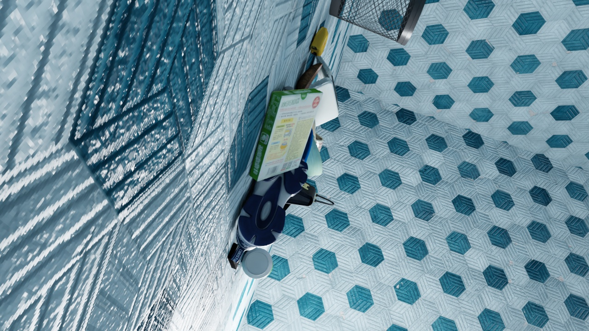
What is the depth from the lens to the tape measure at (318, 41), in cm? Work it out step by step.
Edges: (325, 27), (314, 54)
Real span across the line of sight ≈ 7.0 cm
Span in pixels = √((325 - 314)² + (54 - 27)²) = 29 px
Focal length ≈ 420 px
Depth = focal length × real span / span in pixels = 420 × 7.0 / 29 = 101.4 cm
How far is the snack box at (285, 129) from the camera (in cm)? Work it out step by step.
Edges: (295, 90), (270, 177)
Real span across the line of sight ≈ 17.0 cm
Span in pixels = √((295 - 270)² + (177 - 90)²) = 91 px
Depth = focal length × real span / span in pixels = 420 × 17.0 / 91 = 78.5 cm
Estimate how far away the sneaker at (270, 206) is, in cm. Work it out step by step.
Edges: (304, 161), (233, 266)
Real span across the line of sight ≈ 26.5 cm
Span in pixels = √((304 - 233)² + (266 - 161)²) = 127 px
Depth = focal length × real span / span in pixels = 420 × 26.5 / 127 = 87.6 cm
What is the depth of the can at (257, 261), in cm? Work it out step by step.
Edges: (241, 263), (272, 263)
Real span across the line of sight ≈ 9.4 cm
Span in pixels = 272 - 241 = 31 px
Depth = focal length × real span / span in pixels = 420 × 9.4 / 31 = 127.4 cm
